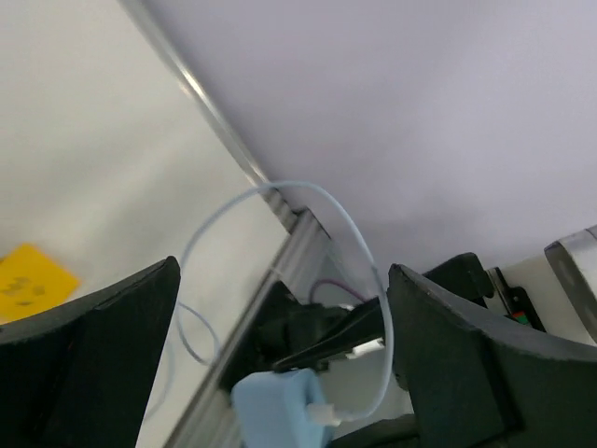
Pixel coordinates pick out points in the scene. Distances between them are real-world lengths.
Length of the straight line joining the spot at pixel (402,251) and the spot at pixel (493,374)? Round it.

27 inches

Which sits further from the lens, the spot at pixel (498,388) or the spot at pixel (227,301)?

The spot at pixel (227,301)

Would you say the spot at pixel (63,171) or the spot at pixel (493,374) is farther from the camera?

The spot at pixel (63,171)

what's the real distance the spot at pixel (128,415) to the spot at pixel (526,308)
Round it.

7 inches

